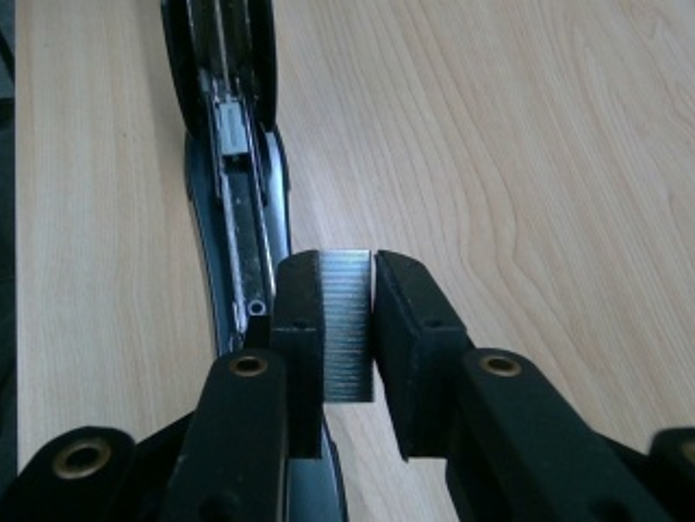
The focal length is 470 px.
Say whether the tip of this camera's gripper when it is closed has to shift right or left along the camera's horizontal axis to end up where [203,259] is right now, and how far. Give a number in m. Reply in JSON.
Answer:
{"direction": "left", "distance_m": 0.072}

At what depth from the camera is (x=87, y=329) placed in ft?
0.696

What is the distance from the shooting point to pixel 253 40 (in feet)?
0.717

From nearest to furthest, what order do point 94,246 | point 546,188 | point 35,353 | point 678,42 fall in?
point 35,353 → point 94,246 → point 546,188 → point 678,42

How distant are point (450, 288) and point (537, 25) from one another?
0.207 m

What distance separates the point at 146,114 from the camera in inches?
10.24

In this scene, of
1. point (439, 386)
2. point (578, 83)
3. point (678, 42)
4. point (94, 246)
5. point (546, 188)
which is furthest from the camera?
point (678, 42)

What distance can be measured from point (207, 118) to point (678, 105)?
0.296 meters

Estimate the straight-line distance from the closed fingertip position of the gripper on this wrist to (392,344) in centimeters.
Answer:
2.9

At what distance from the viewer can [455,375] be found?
0.246 feet

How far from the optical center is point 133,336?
21.4 centimetres

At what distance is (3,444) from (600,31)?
0.448 meters

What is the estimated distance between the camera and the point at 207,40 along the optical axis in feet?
0.715

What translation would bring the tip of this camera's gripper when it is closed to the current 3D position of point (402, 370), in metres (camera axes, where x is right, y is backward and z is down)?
(0.010, 0.032, 0.012)

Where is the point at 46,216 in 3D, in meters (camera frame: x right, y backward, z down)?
(-0.154, -0.229, -0.023)

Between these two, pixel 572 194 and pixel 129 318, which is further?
pixel 572 194

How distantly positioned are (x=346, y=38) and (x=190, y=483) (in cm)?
30.4

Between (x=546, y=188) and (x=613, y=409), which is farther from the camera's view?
(x=546, y=188)

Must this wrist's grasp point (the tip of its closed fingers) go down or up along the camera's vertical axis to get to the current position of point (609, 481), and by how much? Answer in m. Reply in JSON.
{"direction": "down", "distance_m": 0.017}

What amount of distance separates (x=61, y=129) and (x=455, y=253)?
0.226 meters

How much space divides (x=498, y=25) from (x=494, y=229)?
156 mm

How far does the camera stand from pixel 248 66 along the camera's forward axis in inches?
8.81

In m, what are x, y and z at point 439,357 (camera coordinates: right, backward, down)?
(0.014, -0.075, 0.015)

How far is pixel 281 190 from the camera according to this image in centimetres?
23.7

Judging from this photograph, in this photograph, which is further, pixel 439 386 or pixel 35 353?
pixel 35 353

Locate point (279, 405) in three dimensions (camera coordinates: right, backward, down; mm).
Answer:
(-9, -61, 19)

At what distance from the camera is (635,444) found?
0.231 metres
